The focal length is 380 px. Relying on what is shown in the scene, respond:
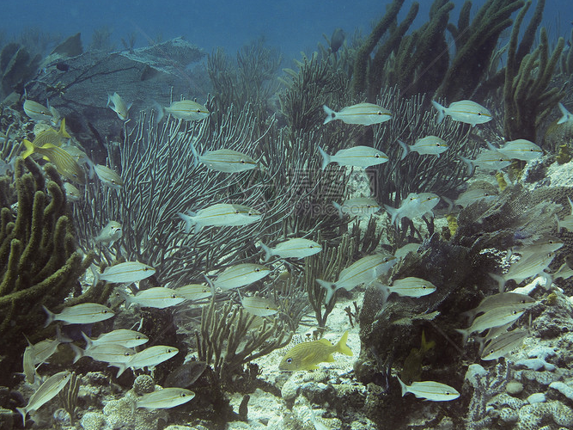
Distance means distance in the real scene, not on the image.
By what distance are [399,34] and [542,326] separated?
7.02m

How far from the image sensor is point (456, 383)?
2600mm

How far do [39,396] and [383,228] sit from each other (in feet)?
14.3

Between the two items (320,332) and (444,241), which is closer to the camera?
(444,241)

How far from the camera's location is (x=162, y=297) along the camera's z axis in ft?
8.60

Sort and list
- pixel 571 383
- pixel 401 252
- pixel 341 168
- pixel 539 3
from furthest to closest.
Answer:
pixel 539 3 > pixel 341 168 > pixel 401 252 > pixel 571 383

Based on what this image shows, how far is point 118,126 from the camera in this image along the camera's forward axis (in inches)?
315

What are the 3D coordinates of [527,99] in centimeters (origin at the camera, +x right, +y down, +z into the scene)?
(420, -201, 624)

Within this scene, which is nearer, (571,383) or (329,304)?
(571,383)

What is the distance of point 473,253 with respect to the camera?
2.80 metres

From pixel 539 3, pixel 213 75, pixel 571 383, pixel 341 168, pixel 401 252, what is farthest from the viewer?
pixel 213 75

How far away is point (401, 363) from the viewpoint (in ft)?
8.65

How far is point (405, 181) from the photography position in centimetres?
578

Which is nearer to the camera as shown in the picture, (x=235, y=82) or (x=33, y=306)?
(x=33, y=306)

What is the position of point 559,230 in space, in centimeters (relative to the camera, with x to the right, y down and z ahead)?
(260, 14, 346)

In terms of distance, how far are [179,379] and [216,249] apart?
1.47 metres

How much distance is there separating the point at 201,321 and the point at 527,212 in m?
2.89

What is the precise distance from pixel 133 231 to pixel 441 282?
2.92 metres

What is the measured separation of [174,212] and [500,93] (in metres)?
7.93

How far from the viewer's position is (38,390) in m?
2.28

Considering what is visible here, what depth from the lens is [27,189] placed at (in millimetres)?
2623

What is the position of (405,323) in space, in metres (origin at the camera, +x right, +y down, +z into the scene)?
(0.79, 0.71, 2.48)

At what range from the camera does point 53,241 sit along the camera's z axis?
2.63 meters
